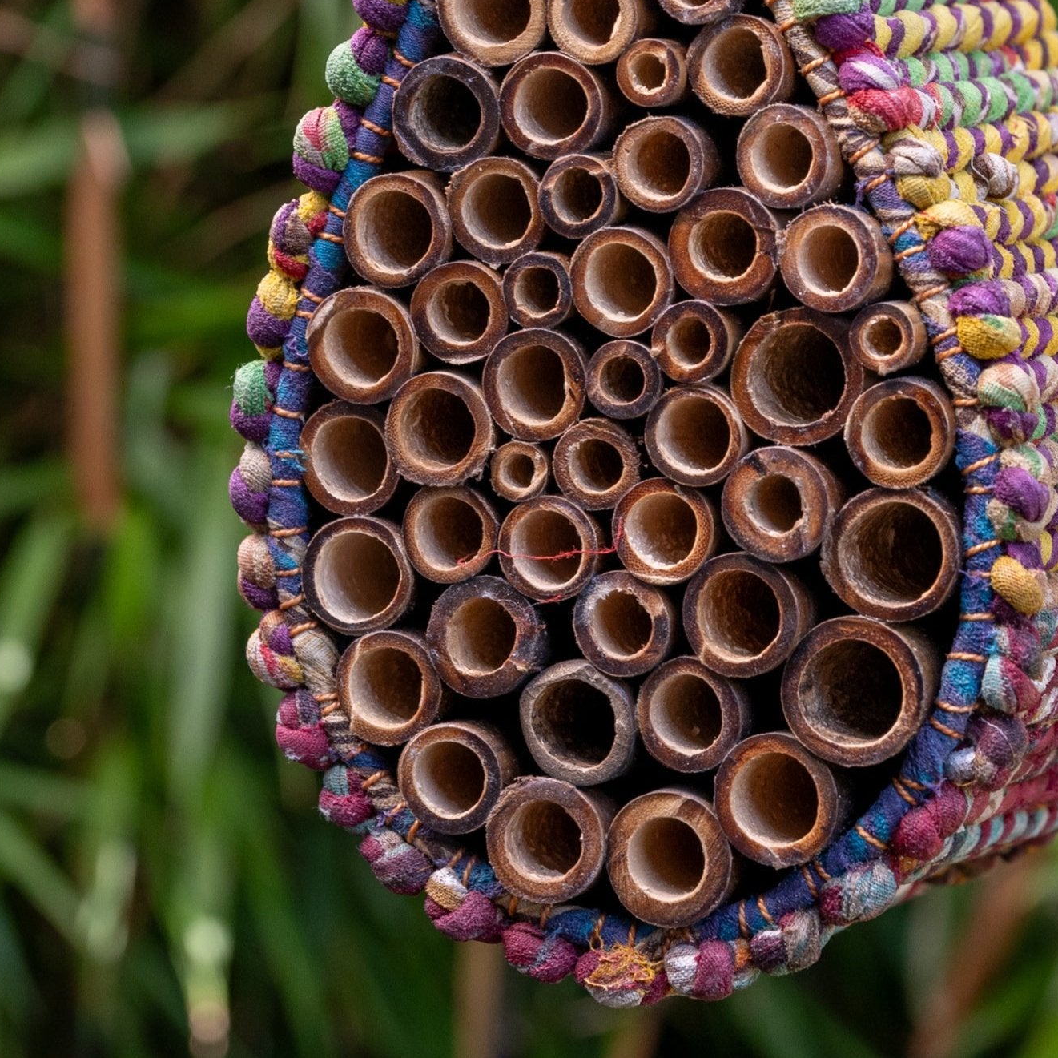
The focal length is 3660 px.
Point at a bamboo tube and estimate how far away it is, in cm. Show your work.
Pixel: (858, 689)
Edges: (789, 726), (933, 649)
Span in pixels = √((933 − 789)² + (726 − 649)²) = 163 px
Physical span ≈ 2.4 cm
Distance from the camera = focal length × physical span ÷ span in pixels = 3660 × 2.4 ÷ 163 = 53.9 cm
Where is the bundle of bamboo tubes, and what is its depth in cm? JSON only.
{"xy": [621, 400], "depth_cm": 55.5}
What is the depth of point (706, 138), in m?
0.549
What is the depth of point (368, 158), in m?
0.569
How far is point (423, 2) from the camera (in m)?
0.566
